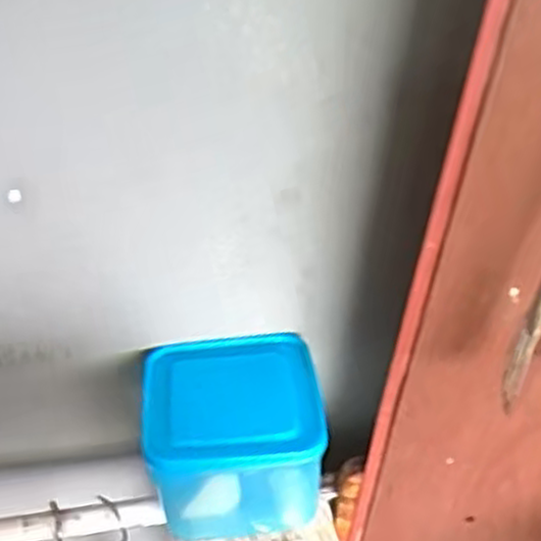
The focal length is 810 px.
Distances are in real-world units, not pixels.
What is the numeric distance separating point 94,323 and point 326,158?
0.225 m

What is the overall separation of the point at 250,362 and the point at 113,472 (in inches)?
7.78

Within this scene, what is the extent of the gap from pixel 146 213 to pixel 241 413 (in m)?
0.161

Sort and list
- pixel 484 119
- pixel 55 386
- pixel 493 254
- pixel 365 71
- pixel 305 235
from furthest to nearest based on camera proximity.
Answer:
1. pixel 55 386
2. pixel 305 235
3. pixel 365 71
4. pixel 493 254
5. pixel 484 119

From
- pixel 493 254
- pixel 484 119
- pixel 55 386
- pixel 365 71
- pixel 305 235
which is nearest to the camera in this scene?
pixel 484 119

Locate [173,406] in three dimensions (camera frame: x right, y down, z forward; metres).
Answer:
(-0.071, 0.099, 0.583)

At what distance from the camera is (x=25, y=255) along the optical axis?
59.4cm

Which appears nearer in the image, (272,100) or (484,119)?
(484,119)

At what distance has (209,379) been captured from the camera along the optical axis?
2.001 feet

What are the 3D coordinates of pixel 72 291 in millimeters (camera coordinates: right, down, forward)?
(-150, 16, 617)

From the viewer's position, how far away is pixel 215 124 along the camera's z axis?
551 mm

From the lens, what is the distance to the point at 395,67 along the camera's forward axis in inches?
21.05

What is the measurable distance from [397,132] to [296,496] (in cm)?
27.9

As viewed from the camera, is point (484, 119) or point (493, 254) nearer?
point (484, 119)

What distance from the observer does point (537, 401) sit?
55.5 cm

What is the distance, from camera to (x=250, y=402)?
1.909ft

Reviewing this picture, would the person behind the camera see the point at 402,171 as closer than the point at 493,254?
No

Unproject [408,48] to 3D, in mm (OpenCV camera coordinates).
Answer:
(88, -141, 525)

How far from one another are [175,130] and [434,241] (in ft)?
0.658

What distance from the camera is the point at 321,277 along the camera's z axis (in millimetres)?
622

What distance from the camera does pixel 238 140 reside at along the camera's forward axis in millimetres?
557

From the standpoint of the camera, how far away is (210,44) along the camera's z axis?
51.8 cm

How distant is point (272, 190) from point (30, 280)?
0.643 feet
